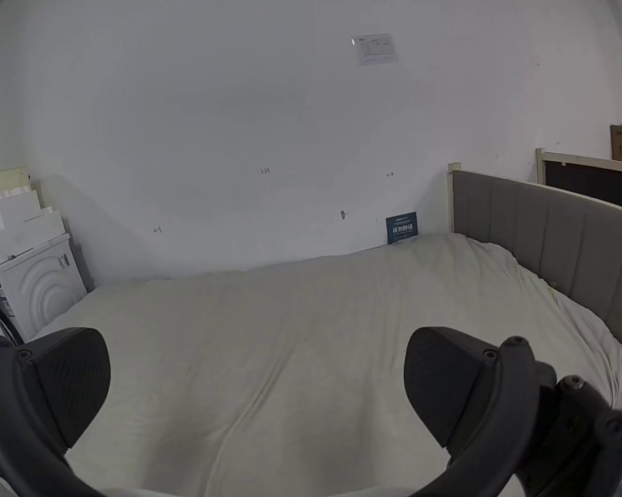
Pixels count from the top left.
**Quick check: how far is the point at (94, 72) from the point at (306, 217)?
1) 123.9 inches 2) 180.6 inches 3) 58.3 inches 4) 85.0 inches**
3) 58.3 inches

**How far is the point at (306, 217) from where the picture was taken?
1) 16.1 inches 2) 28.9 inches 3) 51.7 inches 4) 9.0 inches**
3) 51.7 inches

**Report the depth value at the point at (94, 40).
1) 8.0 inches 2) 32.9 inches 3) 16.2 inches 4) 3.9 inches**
2) 32.9 inches

